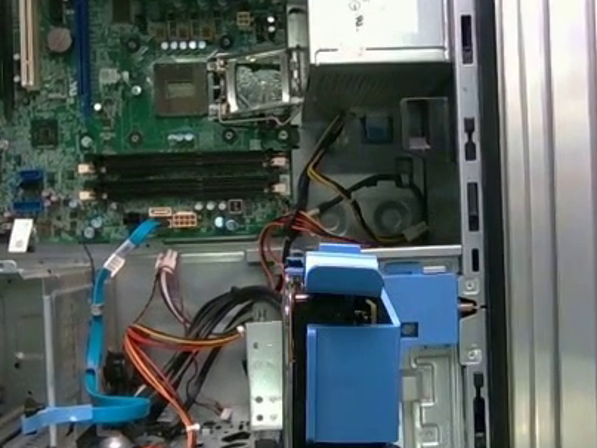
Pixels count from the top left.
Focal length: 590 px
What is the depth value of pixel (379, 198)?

Around 48.1 centimetres

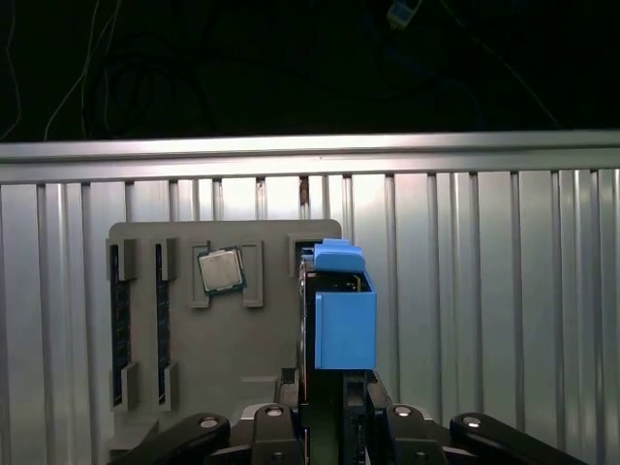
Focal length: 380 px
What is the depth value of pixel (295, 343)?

Around 34.3 centimetres

